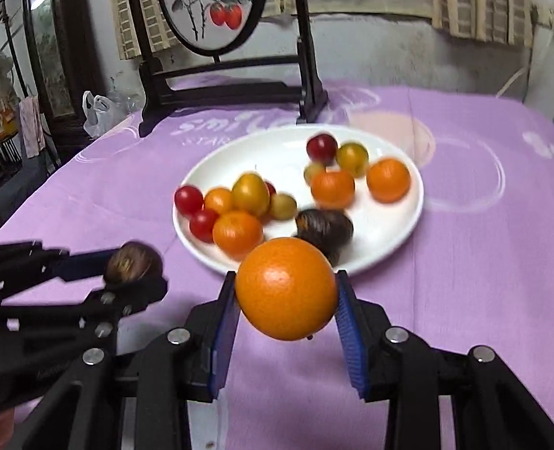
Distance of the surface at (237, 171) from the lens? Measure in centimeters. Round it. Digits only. 37
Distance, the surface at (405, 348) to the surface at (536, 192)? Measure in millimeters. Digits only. 329
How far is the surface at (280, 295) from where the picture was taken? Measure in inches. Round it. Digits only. 4
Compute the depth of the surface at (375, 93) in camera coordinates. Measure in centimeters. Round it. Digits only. 49
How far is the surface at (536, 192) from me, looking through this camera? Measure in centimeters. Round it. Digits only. 25
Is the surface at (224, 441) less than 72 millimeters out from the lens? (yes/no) No
